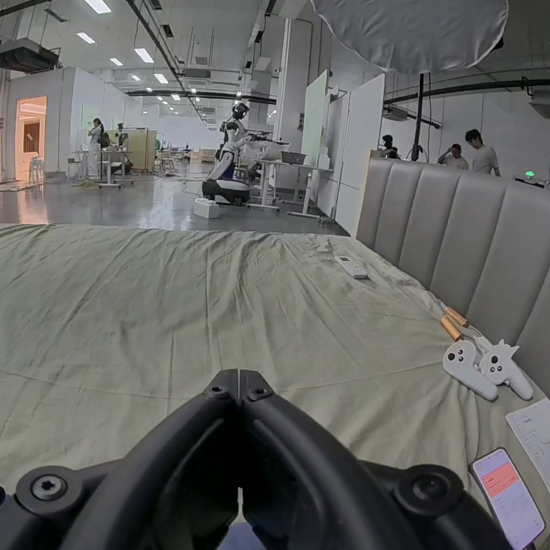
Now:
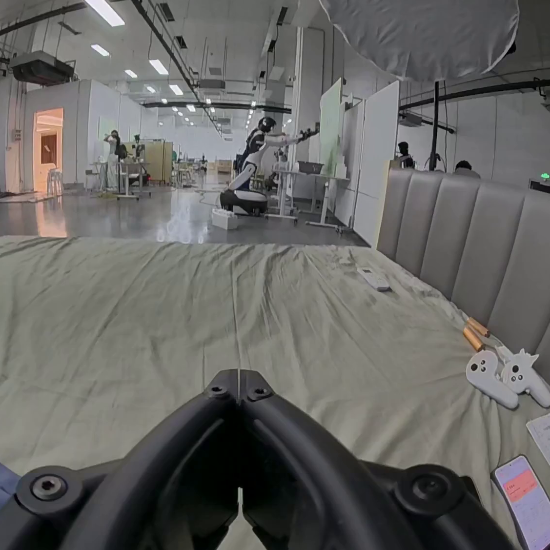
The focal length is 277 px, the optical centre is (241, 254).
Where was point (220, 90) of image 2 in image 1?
[205, 80]
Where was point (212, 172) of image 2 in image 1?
[196, 161]
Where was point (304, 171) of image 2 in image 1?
[287, 161]
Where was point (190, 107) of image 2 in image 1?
[174, 96]
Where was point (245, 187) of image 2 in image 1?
[227, 176]
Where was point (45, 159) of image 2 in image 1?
[27, 148]
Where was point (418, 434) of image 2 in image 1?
[392, 422]
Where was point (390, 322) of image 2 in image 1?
[365, 310]
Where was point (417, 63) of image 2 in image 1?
[401, 55]
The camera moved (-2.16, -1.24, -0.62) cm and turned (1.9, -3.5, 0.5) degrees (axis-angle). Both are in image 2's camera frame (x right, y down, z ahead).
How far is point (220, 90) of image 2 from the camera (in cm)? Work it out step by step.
Same point in image 1: (205, 80)
Lens distortion: too large to triangulate
Estimated depth ~ 688.4 cm
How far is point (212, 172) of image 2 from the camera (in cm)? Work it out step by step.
Same point in image 1: (196, 161)
Lens distortion: small
Without the rotation = (196, 161) rotated by (-1.9, 3.5, -0.5) degrees = (213, 172)
Shift in x = 213 - 212 = 1 px, too small to triangulate
Estimated depth ~ 687.1 cm
